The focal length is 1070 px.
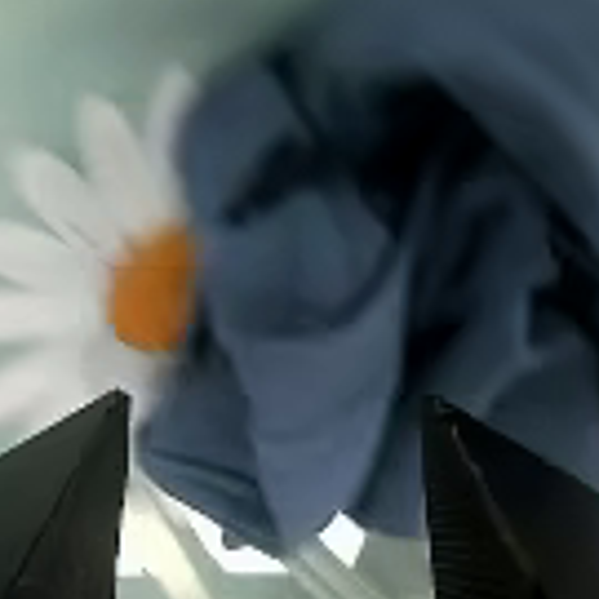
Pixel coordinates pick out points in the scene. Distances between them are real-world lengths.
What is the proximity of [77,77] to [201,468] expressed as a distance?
11.4 cm

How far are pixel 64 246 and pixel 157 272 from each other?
2.8cm

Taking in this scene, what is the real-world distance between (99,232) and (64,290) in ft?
0.056

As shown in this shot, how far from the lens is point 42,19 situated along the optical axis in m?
0.246

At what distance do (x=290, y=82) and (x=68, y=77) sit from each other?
0.200 feet

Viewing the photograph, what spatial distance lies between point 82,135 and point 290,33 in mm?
64

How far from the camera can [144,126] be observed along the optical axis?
26.8 cm

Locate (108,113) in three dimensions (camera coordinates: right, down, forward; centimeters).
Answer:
(-4.7, -4.6, 26.1)

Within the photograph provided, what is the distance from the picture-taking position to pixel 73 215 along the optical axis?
264 millimetres

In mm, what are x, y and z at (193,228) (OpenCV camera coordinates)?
(-28, -19, 285)

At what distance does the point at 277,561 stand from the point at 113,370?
99mm

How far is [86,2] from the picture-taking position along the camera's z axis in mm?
250

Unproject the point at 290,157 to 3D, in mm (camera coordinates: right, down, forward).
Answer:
(-2, -38, 284)

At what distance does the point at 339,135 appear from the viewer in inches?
11.38

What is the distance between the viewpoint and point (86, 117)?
0.258 m

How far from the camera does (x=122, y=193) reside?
270mm

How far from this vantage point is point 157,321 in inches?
11.31

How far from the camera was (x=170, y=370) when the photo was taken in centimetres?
29.5
